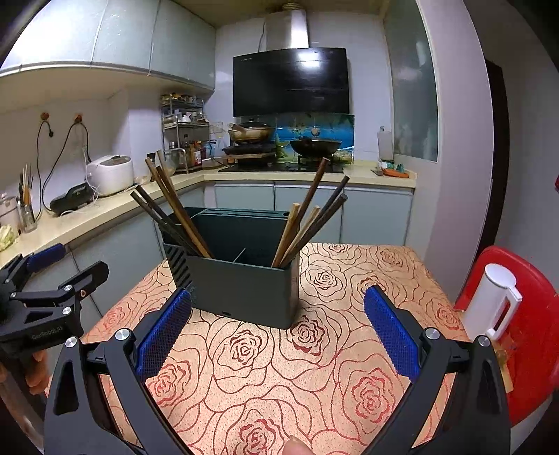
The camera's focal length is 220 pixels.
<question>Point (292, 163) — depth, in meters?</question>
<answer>1.415 meters</answer>
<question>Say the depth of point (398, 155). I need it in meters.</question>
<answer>1.216 meters</answer>
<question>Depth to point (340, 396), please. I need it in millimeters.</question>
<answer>193 millimeters</answer>
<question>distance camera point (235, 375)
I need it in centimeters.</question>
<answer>22.8 centimeters</answer>
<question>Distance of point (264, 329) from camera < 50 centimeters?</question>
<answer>Yes</answer>
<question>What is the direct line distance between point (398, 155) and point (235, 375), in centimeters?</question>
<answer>147.9 centimeters</answer>
